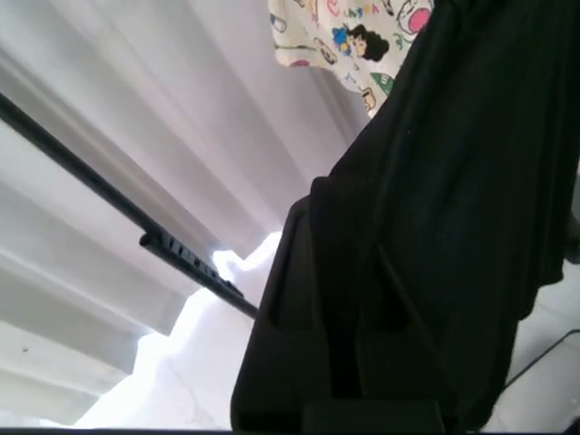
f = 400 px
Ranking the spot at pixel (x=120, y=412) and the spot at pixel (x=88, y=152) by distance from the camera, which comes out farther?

the spot at pixel (x=120, y=412)

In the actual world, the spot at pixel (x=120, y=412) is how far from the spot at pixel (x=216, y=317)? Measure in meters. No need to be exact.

0.4 m

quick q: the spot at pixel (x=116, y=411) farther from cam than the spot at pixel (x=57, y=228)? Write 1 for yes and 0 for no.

1

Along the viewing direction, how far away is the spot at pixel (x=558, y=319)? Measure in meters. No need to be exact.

0.9 m

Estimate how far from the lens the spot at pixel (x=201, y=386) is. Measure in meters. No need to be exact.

1.2 m

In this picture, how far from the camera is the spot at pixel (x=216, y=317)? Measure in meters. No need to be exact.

1.3 m

